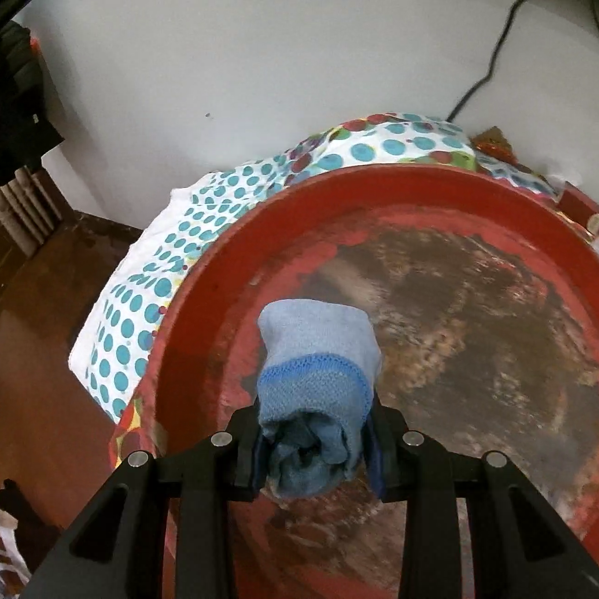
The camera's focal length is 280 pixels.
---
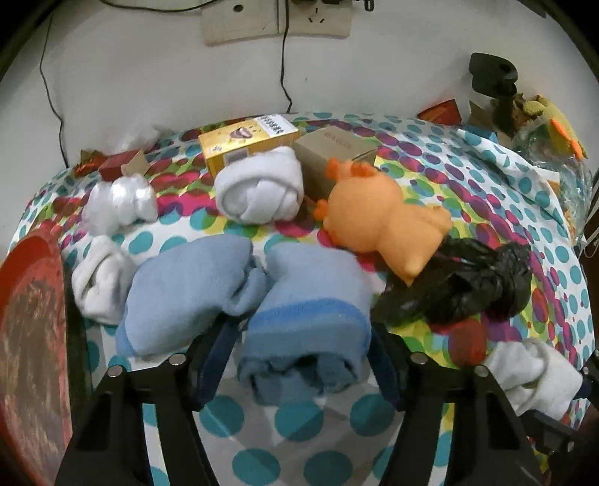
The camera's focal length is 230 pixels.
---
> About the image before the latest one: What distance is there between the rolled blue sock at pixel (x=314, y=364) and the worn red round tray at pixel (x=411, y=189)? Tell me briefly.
It comes to 181 millimetres.
